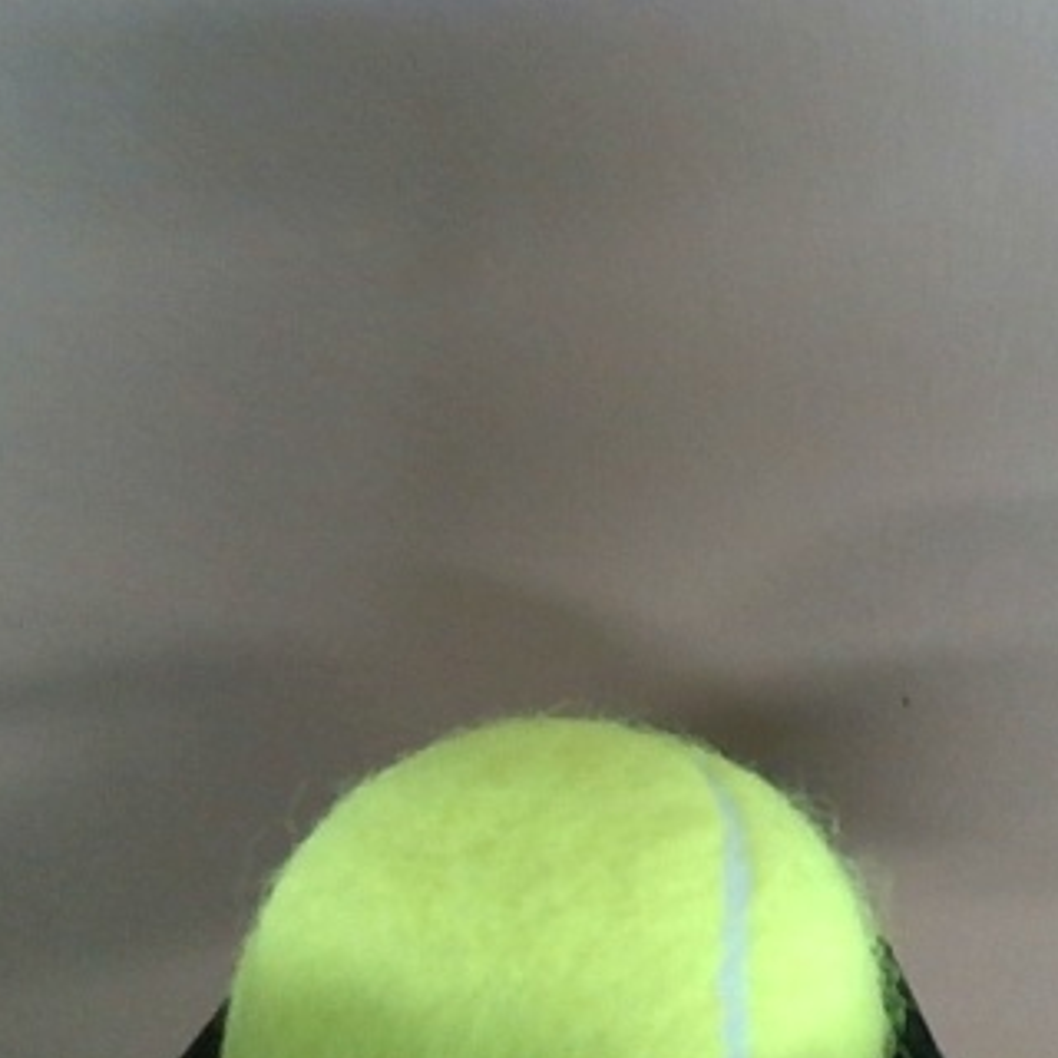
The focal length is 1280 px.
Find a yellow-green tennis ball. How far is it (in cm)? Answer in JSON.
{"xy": [557, 1053], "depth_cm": 10.5}
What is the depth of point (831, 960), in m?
0.118
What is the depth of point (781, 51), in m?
0.156
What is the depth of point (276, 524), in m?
0.184
